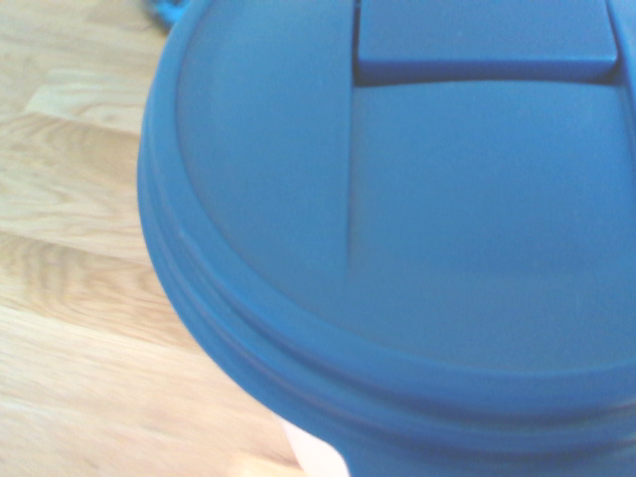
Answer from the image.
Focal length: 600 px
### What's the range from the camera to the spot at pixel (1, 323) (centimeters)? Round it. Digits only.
39

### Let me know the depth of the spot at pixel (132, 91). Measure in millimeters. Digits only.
478

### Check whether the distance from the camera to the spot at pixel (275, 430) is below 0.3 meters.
nope

